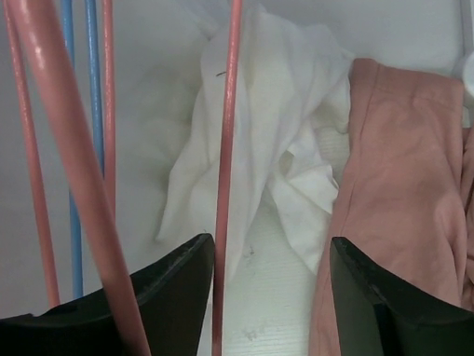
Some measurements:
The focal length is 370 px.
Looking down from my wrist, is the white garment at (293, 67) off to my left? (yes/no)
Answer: no
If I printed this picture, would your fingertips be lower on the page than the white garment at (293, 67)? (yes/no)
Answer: yes
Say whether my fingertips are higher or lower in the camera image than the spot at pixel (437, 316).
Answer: higher
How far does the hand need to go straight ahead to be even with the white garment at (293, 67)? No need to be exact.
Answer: ~17 cm
